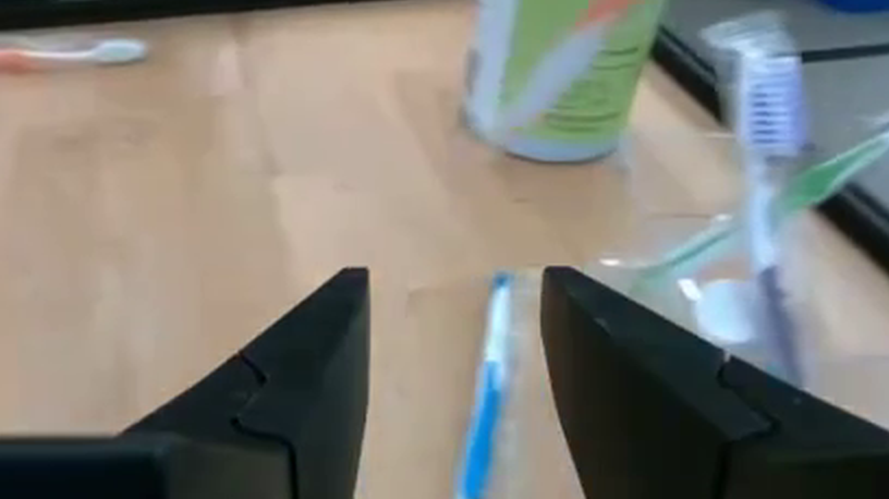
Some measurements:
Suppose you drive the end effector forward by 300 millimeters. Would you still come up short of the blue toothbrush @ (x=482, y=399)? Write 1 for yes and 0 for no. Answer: 0
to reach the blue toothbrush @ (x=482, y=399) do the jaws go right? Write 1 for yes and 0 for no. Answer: 1
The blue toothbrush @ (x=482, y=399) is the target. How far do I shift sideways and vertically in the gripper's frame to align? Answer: right 29 millimeters; down 134 millimeters
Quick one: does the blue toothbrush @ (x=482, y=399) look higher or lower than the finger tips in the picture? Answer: lower
